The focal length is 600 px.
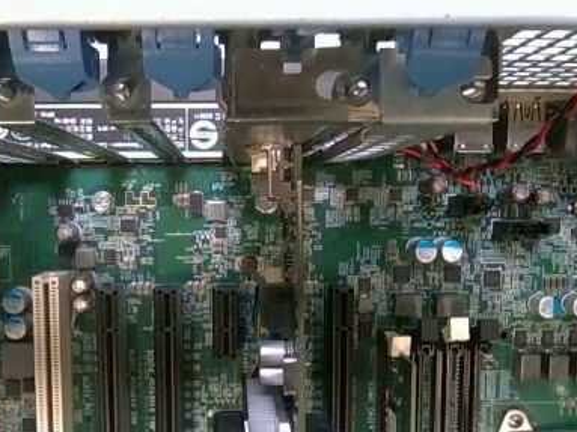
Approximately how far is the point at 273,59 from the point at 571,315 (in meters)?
0.176

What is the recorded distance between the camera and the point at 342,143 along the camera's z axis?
0.457 ft

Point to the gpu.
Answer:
(268,399)

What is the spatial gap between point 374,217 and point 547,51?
0.313 ft

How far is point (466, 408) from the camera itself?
222 mm

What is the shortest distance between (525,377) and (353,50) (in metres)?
0.163

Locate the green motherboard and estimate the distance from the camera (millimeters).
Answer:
[199,258], 212 millimeters

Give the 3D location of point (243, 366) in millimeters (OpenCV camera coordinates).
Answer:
(-17, 55, 215)

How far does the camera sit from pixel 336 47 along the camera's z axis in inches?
4.14

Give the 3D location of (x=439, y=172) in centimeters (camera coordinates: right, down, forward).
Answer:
(5.2, -1.5, 21.6)

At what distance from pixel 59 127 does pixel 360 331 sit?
140 mm

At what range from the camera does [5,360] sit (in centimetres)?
20.0

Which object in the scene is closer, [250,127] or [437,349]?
[250,127]

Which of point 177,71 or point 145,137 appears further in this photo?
point 145,137

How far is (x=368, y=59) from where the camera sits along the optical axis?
0.105m

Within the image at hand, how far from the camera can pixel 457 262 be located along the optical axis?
22.3 centimetres

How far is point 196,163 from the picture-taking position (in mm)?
211

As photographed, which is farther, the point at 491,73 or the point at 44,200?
the point at 44,200

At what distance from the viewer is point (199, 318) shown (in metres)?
0.213
